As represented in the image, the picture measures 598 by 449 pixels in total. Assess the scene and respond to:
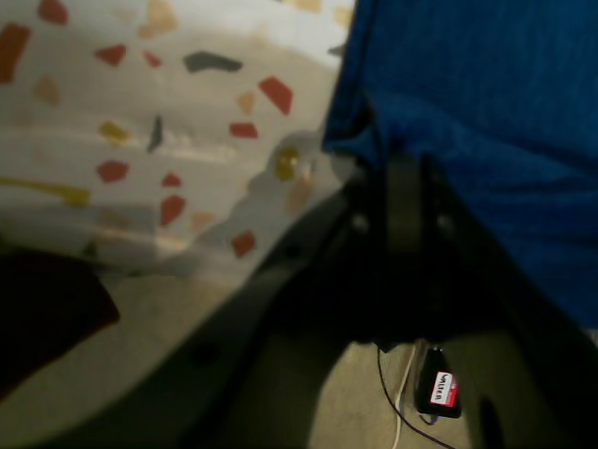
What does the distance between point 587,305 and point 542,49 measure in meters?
0.103

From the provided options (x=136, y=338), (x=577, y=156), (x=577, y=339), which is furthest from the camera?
(x=136, y=338)

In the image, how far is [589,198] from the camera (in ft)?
0.504

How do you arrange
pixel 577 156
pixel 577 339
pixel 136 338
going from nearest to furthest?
pixel 577 339 → pixel 577 156 → pixel 136 338

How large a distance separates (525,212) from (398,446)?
105.4 cm

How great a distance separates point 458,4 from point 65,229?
0.159 meters

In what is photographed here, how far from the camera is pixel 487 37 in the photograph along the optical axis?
0.514 feet

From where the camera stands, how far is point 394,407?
40.53 inches

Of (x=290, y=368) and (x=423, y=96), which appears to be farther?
(x=423, y=96)

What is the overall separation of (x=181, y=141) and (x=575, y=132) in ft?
0.487

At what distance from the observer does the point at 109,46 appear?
0.551 feet

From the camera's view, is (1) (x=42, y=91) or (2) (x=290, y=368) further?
(1) (x=42, y=91)

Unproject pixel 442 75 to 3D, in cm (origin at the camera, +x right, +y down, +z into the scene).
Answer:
(5.3, -5.5, 15.7)

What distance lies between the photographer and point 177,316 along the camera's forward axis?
0.985 meters

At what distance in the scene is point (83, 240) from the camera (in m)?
0.166

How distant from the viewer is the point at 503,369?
66mm

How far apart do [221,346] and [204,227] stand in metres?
0.103

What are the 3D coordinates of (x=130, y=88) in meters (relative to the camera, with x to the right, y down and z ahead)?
(-0.058, -0.048, 0.171)

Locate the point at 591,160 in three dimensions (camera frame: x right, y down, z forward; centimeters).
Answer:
(11.3, -2.5, 15.3)

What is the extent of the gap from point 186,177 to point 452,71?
0.105m

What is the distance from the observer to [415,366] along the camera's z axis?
100.3 centimetres

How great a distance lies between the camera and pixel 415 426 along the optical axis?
3.387ft

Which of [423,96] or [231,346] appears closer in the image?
[231,346]
